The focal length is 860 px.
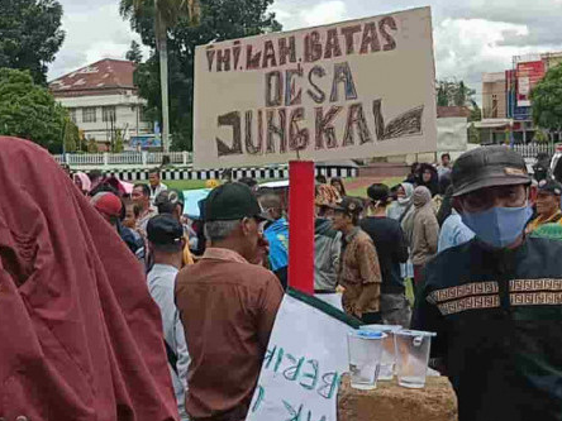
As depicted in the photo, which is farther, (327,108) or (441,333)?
(327,108)

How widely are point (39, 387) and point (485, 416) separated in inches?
64.3

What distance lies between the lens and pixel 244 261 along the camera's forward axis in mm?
3993

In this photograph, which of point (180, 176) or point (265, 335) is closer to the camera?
point (265, 335)

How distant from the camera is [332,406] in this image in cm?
357

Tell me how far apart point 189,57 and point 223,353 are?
1853 inches

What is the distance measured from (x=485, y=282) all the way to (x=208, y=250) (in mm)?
1519

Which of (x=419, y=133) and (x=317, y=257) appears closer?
(x=419, y=133)

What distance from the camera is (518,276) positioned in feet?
9.25

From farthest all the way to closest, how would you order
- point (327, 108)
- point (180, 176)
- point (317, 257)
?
point (180, 176) → point (317, 257) → point (327, 108)

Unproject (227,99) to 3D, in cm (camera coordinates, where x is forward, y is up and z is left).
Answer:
(471, 61, 30)

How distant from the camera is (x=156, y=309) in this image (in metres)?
2.01

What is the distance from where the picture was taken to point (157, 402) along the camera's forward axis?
1910mm

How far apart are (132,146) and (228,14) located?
2671cm

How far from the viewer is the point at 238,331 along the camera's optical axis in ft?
12.2

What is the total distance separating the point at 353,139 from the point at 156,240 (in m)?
1.21

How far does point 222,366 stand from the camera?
374 cm

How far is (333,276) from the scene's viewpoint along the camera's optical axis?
728 cm

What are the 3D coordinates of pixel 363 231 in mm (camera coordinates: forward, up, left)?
(7591, -187, -724)

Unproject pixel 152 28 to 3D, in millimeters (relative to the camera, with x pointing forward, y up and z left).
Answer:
(47284, 10143, 7143)

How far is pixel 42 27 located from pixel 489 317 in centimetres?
5443

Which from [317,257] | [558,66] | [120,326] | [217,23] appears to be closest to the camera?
[120,326]

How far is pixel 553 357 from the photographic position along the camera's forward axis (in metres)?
2.79
